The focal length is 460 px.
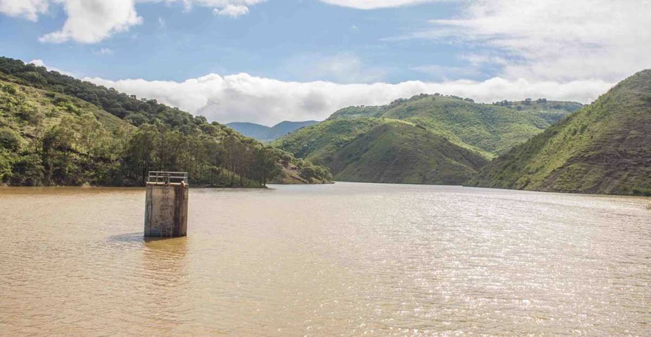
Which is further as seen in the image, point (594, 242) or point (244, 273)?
point (594, 242)

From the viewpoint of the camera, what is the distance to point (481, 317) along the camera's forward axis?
19.3 meters

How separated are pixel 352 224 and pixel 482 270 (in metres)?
25.5

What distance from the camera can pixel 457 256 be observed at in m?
33.6

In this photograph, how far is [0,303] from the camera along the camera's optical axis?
1867 centimetres

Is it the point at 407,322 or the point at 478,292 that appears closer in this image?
the point at 407,322

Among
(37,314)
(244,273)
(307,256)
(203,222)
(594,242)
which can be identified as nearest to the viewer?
(37,314)

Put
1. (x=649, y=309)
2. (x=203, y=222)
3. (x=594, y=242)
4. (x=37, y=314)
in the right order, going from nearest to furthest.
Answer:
(x=37, y=314), (x=649, y=309), (x=594, y=242), (x=203, y=222)

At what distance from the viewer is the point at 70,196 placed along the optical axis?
258 feet

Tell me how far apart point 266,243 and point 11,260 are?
1693 cm

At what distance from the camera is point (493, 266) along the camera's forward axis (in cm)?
3050

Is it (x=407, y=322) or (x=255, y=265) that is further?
(x=255, y=265)

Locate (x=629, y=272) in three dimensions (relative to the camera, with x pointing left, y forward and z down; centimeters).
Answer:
(-1933, 2947, 658)

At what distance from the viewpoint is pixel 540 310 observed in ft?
67.4

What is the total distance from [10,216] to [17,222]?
5503 mm

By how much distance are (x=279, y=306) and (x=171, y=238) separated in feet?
69.4

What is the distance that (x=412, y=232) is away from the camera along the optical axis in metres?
46.5

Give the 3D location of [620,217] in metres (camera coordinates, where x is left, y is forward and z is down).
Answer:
(-43.61, 68.44, 7.18)

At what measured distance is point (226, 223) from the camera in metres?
50.8

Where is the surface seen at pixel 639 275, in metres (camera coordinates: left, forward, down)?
(-19.35, 28.53, 6.57)

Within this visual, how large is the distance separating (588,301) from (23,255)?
31650mm

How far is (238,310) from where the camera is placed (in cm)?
1914

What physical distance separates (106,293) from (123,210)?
138 feet
